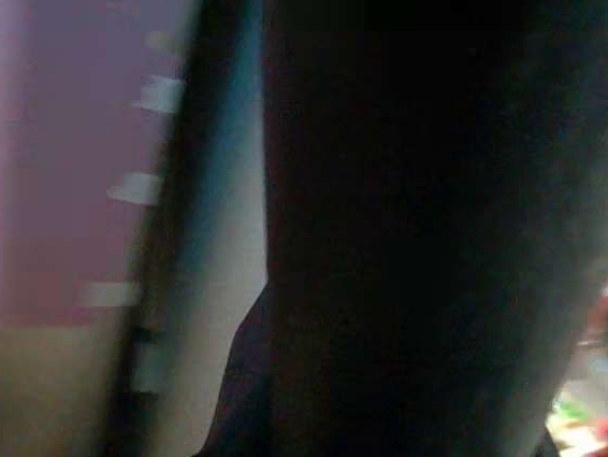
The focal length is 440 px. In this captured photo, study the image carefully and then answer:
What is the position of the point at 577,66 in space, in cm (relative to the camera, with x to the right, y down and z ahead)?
(3.3, -2.0, 5.2)

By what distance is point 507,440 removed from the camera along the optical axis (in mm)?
64

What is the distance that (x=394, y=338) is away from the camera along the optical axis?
5.9 centimetres

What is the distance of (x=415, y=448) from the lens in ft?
0.204

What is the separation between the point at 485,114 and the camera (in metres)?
0.054

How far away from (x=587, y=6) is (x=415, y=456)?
2.45 inches

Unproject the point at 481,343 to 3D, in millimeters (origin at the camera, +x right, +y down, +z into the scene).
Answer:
(24, 16, 60)

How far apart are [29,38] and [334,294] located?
0.379 meters

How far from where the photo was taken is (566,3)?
0.051 metres

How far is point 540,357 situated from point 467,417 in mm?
13

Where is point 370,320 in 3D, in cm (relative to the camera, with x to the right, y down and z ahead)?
(0.9, 1.2, 5.9)

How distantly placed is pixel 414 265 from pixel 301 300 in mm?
16

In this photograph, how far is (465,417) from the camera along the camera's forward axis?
6.2 cm

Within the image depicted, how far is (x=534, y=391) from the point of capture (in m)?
0.062

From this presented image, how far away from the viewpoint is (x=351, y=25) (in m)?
0.053

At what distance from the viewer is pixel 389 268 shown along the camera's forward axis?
58 mm

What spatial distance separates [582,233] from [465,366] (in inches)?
0.94

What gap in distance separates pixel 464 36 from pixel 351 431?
5.5cm
